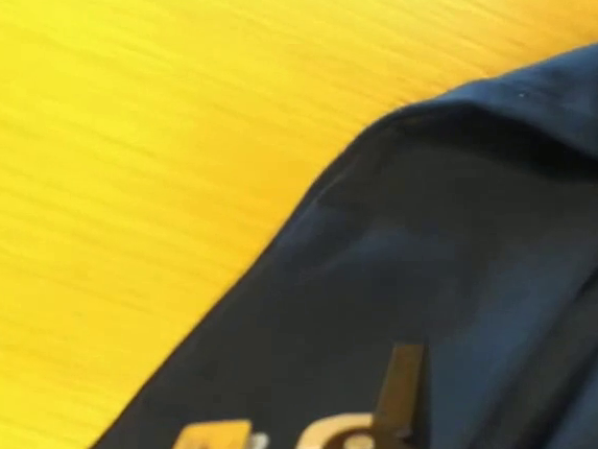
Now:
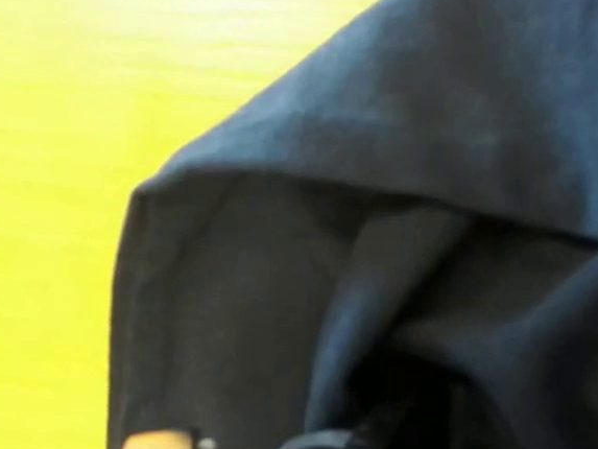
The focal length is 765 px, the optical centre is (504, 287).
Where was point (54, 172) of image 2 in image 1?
out of view
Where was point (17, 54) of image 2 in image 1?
out of view
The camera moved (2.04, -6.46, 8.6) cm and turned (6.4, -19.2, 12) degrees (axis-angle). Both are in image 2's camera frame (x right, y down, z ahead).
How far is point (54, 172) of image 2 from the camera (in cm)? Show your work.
In image 1: out of view, so can't triangulate
Depth ~ 17.8 cm
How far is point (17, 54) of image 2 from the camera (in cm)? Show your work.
In image 1: out of view, so can't triangulate
Depth ~ 17.6 cm
